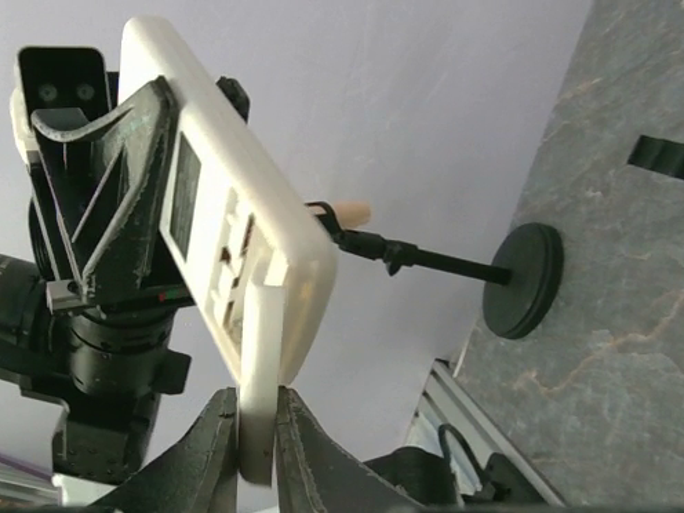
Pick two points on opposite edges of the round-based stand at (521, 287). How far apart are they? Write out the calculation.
Real span: about 10.9 cm
Endpoints: (506, 337), (541, 224)
Span in the image = sqrt((541 - 506)^2 + (337 - 224)^2) = 118 px
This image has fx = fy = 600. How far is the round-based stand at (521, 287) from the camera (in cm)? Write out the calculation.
Depth = focal length * real span / span in the image = 600 * 10.9 / 118 = 55.4 cm
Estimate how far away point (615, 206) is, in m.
0.47
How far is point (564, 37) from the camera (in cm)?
63.4
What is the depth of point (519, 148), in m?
0.67
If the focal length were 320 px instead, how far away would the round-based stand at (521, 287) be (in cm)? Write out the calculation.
Depth = focal length * real span / span in the image = 320 * 10.9 / 118 = 29.6 cm
